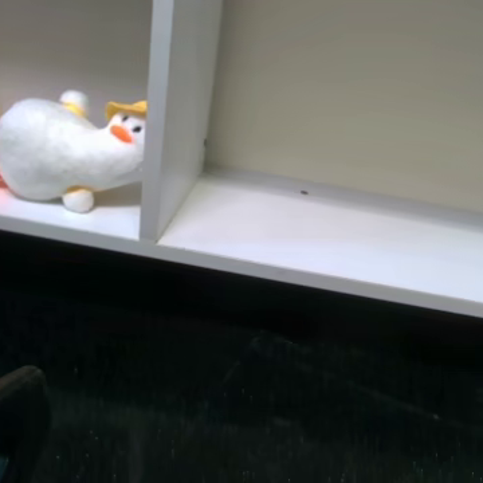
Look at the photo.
> If the gripper moved sideways into the white duck plush, which side of the gripper, right or left, would lead into the contact, as the camera sees it?
A: right
B: left
B
> If this photo were flipped horizontally, which side would the white duck plush be on, left or right?
A: left
B: right
B
